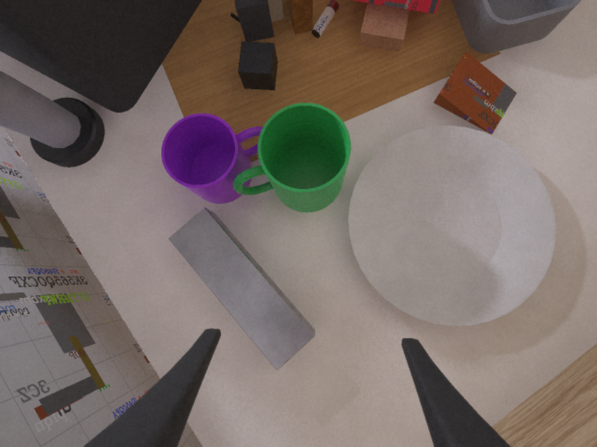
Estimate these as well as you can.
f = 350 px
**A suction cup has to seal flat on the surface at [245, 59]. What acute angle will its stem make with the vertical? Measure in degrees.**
0

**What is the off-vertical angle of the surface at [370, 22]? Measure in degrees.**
90

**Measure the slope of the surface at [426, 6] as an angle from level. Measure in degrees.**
63

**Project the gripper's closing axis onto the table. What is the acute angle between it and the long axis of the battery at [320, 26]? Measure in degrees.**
61

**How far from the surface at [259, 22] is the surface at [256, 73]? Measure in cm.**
7.4

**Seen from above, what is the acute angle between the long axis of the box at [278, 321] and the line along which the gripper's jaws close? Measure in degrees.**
46

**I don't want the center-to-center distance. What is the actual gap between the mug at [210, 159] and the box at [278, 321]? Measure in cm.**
1.2

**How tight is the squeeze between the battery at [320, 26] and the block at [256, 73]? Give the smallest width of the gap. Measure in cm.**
5.9

